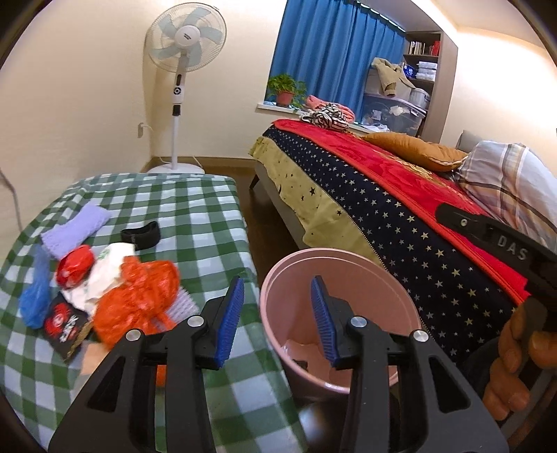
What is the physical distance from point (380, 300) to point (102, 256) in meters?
0.446

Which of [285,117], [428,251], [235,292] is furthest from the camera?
[285,117]

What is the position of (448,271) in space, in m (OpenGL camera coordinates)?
(0.246, -0.064, -0.234)

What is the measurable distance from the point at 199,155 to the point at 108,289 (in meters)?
1.437

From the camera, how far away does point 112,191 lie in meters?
0.384

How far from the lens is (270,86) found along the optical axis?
1.473 meters

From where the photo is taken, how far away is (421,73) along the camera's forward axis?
1638 millimetres

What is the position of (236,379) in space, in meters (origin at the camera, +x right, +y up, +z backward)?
(-0.038, -0.139, -0.159)

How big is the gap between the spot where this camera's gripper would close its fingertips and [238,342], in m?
0.109

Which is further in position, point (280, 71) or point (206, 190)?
point (280, 71)

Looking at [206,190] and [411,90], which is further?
[411,90]

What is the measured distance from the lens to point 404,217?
0.320 metres

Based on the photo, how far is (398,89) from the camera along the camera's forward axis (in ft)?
5.612

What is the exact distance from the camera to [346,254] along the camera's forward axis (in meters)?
0.370

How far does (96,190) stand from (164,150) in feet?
3.632

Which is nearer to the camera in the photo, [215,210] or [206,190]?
[215,210]

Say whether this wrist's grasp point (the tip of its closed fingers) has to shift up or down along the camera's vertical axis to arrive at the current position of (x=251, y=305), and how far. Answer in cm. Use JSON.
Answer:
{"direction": "down", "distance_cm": 5.4}

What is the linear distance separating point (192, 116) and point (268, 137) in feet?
2.118

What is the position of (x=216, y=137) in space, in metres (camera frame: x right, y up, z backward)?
(-0.438, 0.643, -1.393)

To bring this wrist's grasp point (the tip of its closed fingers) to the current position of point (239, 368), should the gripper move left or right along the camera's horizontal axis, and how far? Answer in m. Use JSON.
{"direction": "left", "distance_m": 0.036}

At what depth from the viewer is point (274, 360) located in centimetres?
18.6

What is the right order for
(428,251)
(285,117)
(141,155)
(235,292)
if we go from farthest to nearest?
(285,117) → (141,155) → (428,251) → (235,292)

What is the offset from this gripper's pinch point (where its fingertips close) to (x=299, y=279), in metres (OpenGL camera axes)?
(0.037, -0.055, -0.233)

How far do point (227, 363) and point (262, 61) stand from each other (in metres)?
1.611

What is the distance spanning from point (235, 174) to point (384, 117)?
1.717 meters

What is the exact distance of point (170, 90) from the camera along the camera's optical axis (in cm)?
108.4

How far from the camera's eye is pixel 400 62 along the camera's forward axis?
176.8 cm
